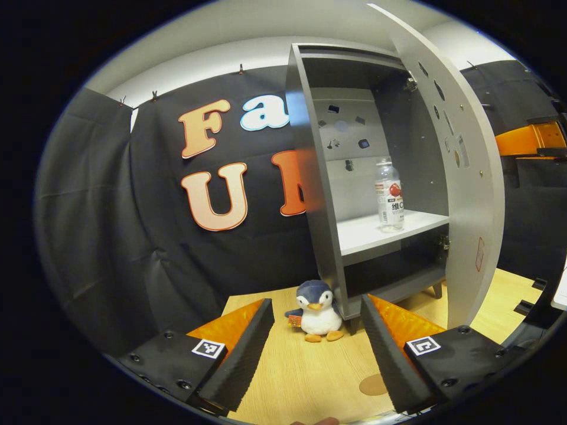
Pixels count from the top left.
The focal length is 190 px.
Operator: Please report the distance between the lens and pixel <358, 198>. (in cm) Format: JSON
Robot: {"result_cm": 64.6}
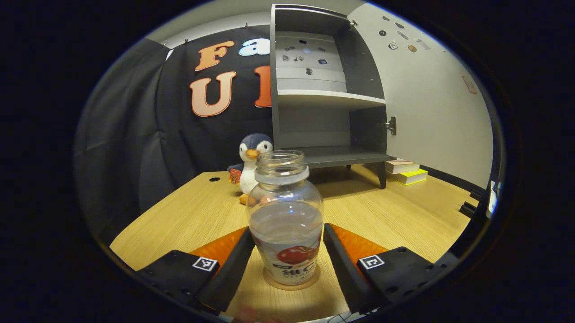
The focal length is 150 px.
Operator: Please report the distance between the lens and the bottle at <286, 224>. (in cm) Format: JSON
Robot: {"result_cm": 10.1}
